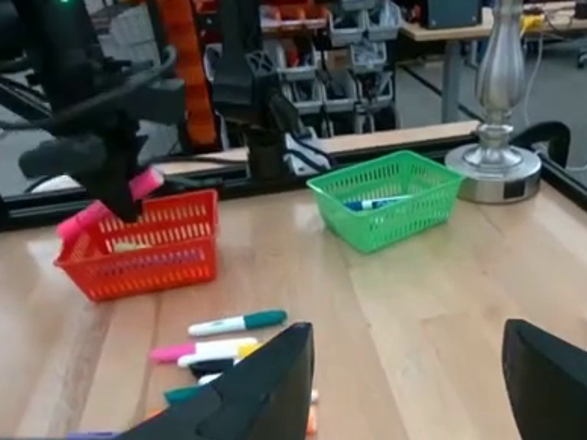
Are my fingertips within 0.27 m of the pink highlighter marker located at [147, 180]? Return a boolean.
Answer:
False
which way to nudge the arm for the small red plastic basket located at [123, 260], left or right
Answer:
left
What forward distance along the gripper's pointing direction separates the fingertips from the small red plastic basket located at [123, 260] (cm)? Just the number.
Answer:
33.6
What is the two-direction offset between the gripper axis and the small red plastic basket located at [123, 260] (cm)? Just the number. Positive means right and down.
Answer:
-23.3, 11.1
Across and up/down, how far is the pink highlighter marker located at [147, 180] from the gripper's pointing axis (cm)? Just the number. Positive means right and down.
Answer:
-20.5, 3.7
